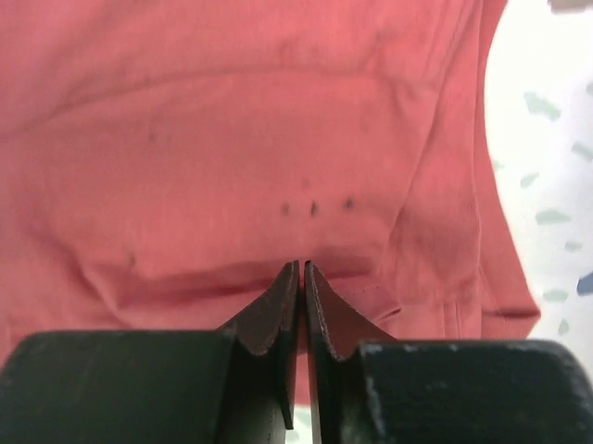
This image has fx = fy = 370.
Estimate the true distance between the spot at pixel (258, 120) and the spot at pixel (295, 314). I need it in centimetres. Round it.
9

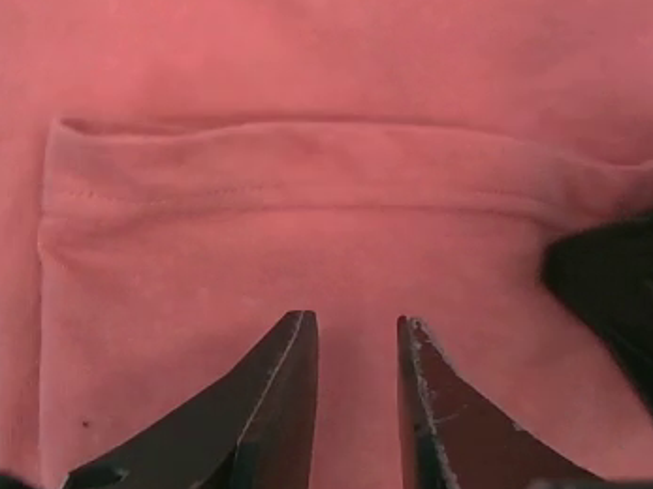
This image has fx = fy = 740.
Estimate the true distance between the spot at pixel (100, 220) and the spot at pixel (499, 390). I need it in centimetres. Round it.
11

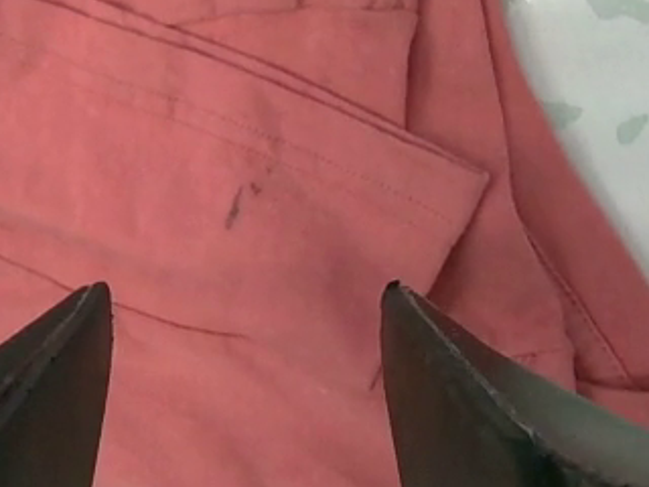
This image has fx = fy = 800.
Estimate the true distance between the spot at pixel (325, 65) and the spot at pixel (341, 382). I need it in centimetres. Round it.
10

